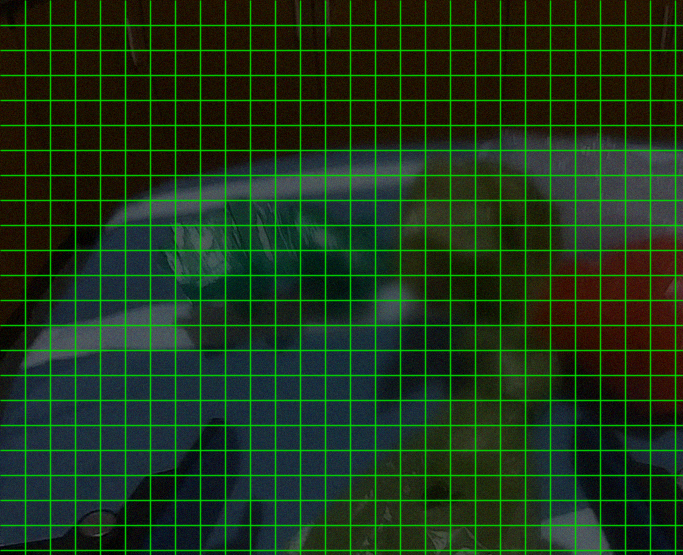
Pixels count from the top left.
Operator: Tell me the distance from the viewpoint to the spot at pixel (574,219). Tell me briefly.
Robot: 17.5 centimeters from the camera.
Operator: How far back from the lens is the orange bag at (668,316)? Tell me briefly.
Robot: 13.2 centimeters, roughly.
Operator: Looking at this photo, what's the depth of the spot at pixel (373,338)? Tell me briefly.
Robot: The depth is 21.1 centimeters.
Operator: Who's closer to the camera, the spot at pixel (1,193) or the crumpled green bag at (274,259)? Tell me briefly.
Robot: Should be the crumpled green bag at (274,259).
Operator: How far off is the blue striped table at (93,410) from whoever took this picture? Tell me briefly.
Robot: Roughly 19.2 centimeters.
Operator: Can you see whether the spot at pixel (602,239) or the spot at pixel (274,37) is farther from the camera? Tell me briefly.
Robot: Looks like the spot at pixel (274,37).
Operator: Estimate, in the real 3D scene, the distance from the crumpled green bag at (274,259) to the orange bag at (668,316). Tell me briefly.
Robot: 14.7 centimeters or so.
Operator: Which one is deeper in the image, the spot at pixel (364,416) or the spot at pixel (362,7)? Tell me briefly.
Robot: The spot at pixel (362,7) is more distant.
